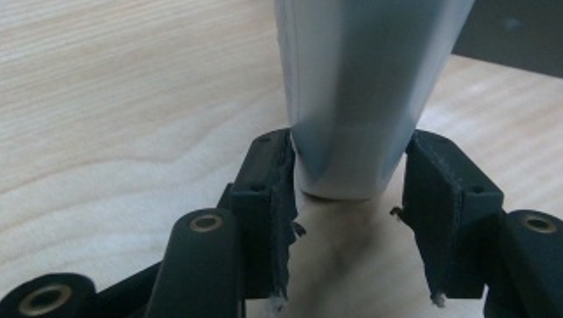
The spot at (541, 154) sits 4.9 inches from the camera.
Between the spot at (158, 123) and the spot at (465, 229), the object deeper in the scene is the spot at (158, 123).
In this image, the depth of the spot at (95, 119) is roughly 5.7 inches.
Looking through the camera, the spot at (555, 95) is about 5.3 inches away.
